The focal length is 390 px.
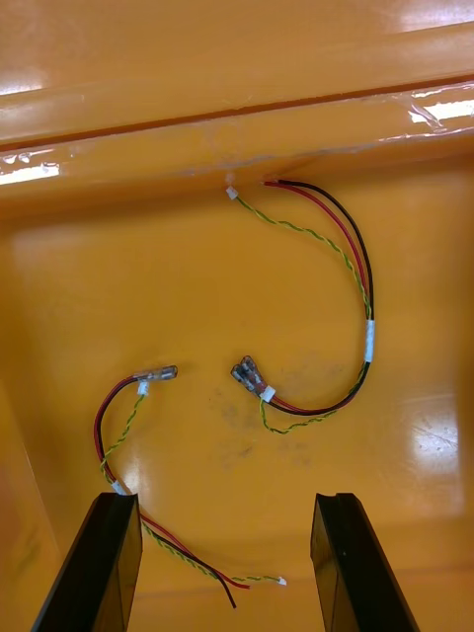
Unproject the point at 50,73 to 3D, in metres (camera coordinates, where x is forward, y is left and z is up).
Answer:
(0.185, 0.085, 0.116)

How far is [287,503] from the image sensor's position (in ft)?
0.82

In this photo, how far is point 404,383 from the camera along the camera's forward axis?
0.745 feet

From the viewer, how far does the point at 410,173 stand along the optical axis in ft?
0.64

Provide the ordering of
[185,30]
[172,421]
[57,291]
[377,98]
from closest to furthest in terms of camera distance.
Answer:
1. [377,98]
2. [185,30]
3. [57,291]
4. [172,421]

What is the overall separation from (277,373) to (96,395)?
108mm

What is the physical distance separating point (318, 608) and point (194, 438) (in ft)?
0.48

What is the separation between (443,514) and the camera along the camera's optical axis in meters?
0.25

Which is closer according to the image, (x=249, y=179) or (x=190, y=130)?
(x=190, y=130)

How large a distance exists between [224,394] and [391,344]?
0.10 metres

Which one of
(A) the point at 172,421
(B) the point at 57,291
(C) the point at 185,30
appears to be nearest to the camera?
(C) the point at 185,30

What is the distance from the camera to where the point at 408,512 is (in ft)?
0.83

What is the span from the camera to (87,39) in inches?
7.11

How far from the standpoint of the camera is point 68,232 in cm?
20.5

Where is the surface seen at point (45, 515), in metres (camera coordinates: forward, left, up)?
(0.256, 0.121, -0.133)

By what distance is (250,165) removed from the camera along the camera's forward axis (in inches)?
5.52

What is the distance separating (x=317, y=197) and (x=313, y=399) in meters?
0.11

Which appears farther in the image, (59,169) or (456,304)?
(456,304)

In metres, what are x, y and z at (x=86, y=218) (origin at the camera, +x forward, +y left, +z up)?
(0.203, 0.074, 0.051)

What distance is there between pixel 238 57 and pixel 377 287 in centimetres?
13.5

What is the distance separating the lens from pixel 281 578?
0.879ft

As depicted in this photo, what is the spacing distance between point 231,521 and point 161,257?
17.8cm

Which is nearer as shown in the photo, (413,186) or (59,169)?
(59,169)
